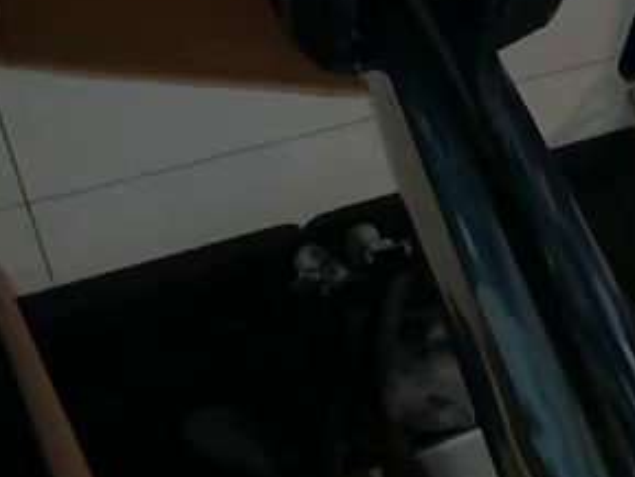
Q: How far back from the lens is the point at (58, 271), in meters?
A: About 1.091 m.
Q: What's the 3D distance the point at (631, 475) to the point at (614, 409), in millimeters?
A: About 6 mm.
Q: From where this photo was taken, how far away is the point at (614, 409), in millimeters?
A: About 80 mm.
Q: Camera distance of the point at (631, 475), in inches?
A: About 3.1 in.
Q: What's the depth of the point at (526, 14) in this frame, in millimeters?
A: About 93 mm.
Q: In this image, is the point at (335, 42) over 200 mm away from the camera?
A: No.
